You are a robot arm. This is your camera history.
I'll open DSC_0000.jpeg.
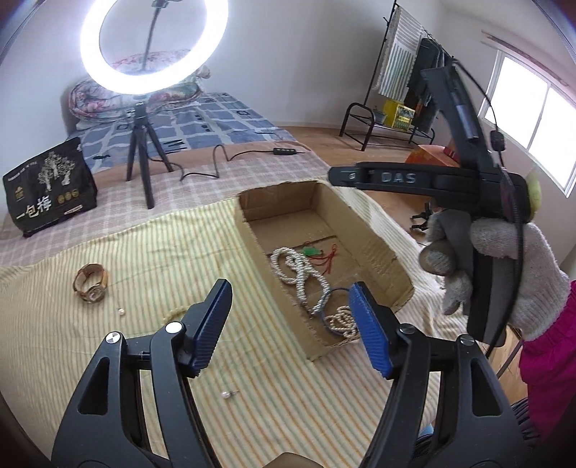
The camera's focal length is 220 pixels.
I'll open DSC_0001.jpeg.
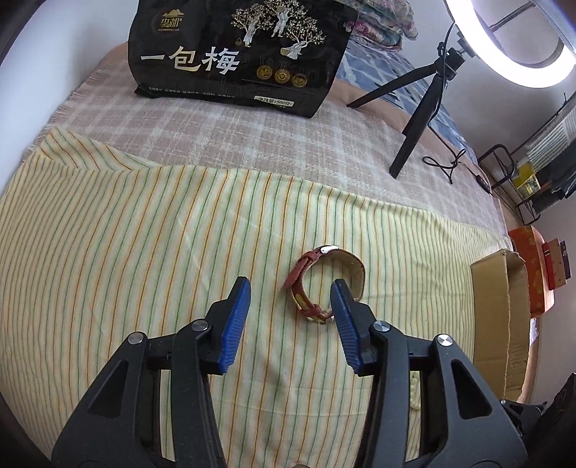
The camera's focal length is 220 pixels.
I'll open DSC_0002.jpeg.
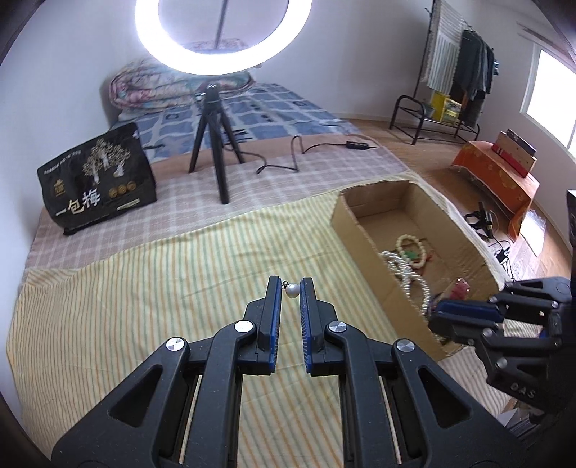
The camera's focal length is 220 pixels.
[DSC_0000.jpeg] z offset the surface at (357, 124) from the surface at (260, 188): 177.9 centimeters
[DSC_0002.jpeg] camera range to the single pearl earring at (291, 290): 11.9 centimeters
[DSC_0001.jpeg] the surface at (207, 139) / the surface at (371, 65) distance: 65.6 centimeters
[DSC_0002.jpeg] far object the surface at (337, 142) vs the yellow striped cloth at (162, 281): the surface at (337, 142)
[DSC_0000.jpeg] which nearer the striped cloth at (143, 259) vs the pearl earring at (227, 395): the pearl earring
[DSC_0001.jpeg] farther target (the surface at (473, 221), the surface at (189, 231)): the surface at (473, 221)
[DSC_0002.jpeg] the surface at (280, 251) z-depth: 30.1 centimeters
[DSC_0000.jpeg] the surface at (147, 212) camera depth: 35.2 centimeters
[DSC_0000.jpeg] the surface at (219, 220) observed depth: 37.0 centimeters
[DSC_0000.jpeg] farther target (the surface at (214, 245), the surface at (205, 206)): the surface at (205, 206)
